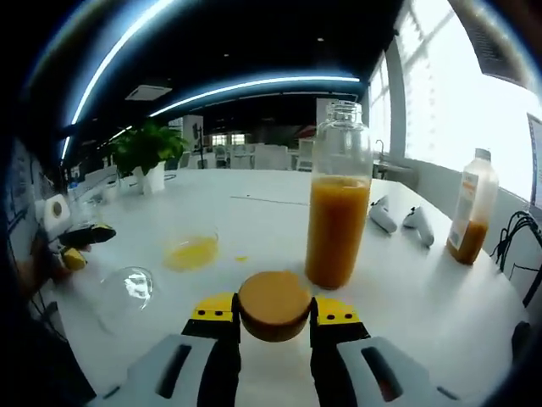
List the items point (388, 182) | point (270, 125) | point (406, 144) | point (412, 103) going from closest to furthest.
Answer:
point (388, 182)
point (412, 103)
point (406, 144)
point (270, 125)

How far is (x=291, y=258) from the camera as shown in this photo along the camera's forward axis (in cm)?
25.9

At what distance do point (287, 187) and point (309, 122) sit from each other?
495.0cm

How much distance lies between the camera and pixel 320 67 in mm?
2850

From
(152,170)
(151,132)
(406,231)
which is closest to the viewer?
(406,231)

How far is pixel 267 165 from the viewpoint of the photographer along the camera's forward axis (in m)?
2.761

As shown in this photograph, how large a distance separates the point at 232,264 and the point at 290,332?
0.568ft

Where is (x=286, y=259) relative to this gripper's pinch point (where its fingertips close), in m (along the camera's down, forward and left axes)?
(0.018, 0.128, 0.001)

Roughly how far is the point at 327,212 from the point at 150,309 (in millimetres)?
227

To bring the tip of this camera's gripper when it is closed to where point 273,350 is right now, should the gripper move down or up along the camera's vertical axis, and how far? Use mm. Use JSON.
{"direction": "down", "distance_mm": 67}

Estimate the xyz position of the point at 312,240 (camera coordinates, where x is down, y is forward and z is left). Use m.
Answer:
(0.035, 0.198, -0.036)

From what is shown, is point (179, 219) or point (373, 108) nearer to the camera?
point (179, 219)

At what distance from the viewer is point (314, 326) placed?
2.93 inches

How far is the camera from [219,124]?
16.185ft

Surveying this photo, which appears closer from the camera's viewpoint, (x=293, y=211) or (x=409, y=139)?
(x=293, y=211)

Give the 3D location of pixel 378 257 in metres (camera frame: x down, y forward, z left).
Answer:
(0.076, 0.248, -0.157)

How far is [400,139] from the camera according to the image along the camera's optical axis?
1704mm

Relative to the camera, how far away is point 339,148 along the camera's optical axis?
0.151 m

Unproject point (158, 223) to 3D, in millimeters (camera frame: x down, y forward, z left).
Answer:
(34, 366, 296)

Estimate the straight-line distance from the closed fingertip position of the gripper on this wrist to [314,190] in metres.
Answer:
0.092

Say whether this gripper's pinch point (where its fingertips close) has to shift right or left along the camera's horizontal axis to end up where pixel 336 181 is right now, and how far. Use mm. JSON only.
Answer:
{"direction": "right", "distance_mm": 42}

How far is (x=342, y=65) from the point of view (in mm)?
2651

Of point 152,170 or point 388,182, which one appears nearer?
point 152,170

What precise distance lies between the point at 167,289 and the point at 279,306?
0.580 ft

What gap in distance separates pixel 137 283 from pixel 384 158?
3040mm

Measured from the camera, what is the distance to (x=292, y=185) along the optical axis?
71.7 cm

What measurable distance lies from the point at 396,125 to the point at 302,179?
197.9cm
